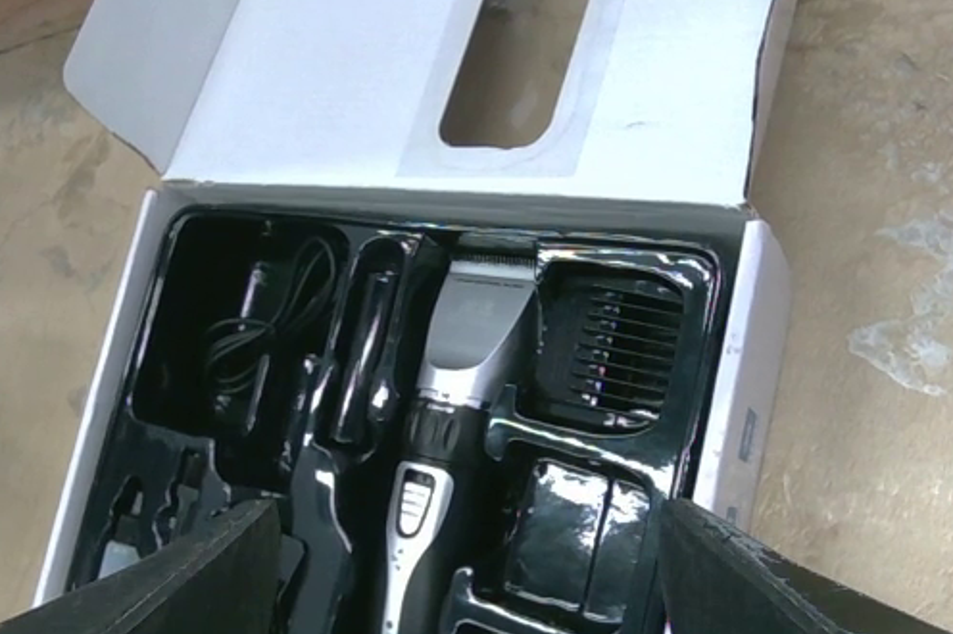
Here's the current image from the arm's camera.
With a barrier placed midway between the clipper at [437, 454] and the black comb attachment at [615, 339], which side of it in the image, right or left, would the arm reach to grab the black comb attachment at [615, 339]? Right.
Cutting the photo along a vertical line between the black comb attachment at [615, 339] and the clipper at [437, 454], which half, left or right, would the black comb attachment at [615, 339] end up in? Right.
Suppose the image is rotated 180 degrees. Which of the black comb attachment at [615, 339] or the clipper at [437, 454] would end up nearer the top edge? The clipper.
